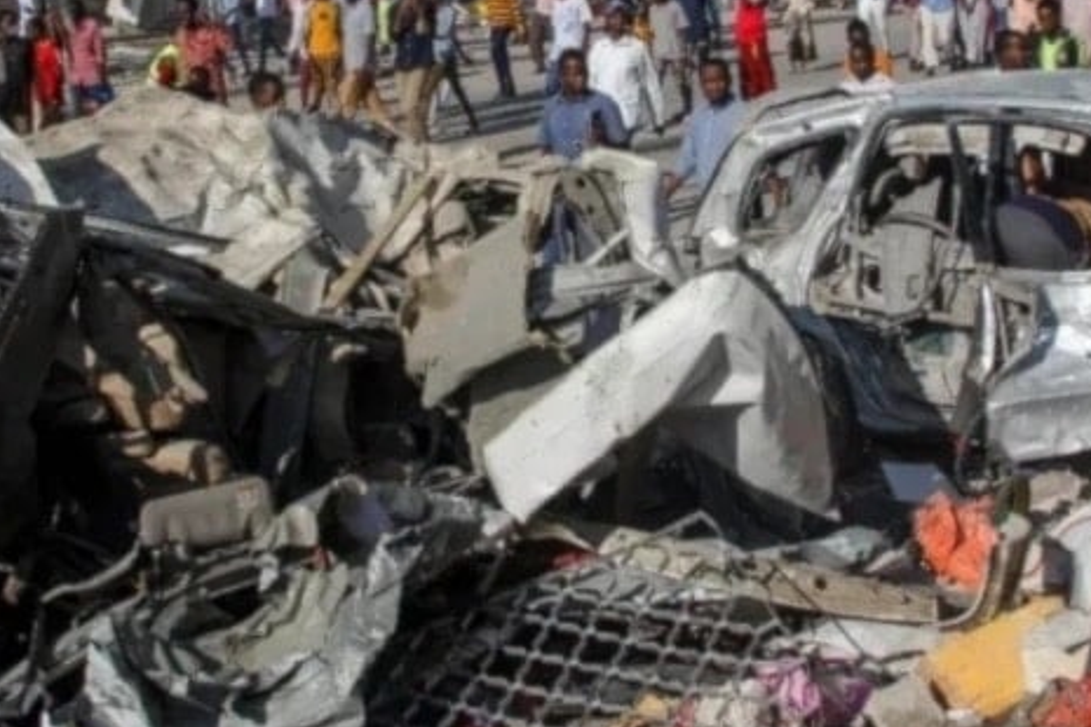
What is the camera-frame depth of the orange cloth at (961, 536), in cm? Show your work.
Edge pixels: (958, 496), (958, 590)
Actual span parallel to the image plane ≈ 29.8 cm
Span in pixels = 590 - 496 = 94 px
Focal length ≈ 2100 px
Distance = focal length × actual span / span in pixels = 2100 × 29.8 / 94 = 665.7 cm
